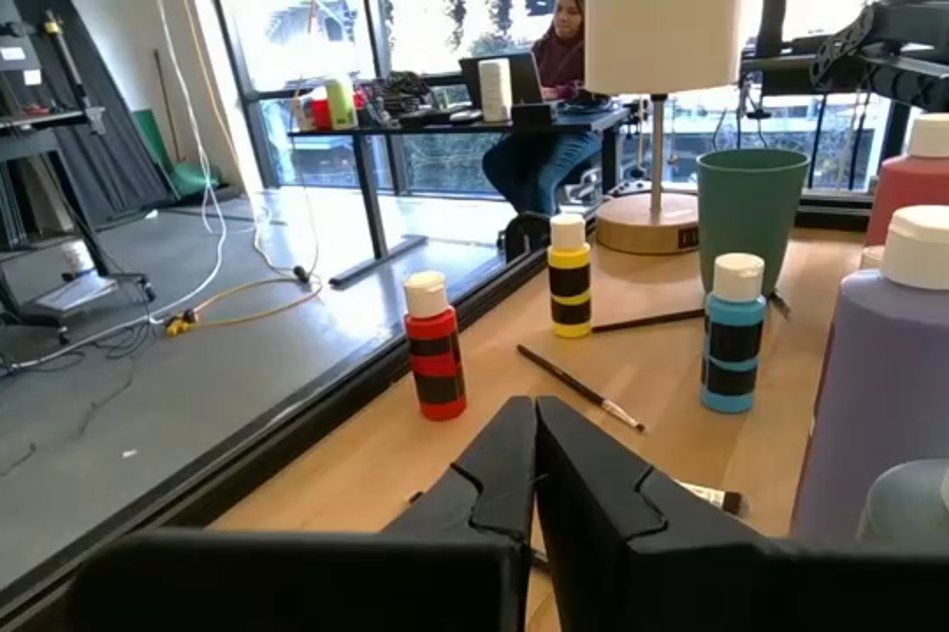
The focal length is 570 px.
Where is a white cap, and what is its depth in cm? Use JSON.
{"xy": [937, 239], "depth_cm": 18.2}
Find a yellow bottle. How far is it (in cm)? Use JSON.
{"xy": [570, 272], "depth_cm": 45.1}
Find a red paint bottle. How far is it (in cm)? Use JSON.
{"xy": [429, 322], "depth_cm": 36.0}
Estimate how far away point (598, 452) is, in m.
0.080
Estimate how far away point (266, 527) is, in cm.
31.7
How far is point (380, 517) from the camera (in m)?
0.316
